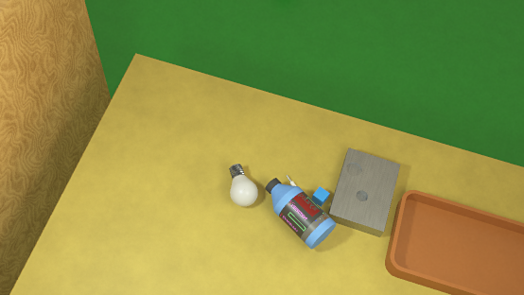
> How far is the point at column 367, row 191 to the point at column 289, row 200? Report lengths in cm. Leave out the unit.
16.5
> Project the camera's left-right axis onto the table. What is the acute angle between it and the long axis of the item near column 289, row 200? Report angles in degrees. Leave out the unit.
47
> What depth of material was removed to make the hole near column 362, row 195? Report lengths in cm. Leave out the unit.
1.4
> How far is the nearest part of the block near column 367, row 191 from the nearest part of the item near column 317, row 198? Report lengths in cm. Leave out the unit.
0.9
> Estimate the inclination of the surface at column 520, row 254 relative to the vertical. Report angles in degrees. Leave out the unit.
90
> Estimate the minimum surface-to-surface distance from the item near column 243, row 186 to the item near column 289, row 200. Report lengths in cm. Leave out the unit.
1.4
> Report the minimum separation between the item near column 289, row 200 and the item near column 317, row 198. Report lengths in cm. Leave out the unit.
1.7
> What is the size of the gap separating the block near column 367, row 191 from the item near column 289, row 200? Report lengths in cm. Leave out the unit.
0.9
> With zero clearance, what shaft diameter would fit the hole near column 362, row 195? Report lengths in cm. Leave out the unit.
2.3
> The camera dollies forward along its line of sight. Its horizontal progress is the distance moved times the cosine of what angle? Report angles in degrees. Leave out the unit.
59
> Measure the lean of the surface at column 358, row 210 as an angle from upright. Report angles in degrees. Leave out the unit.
90
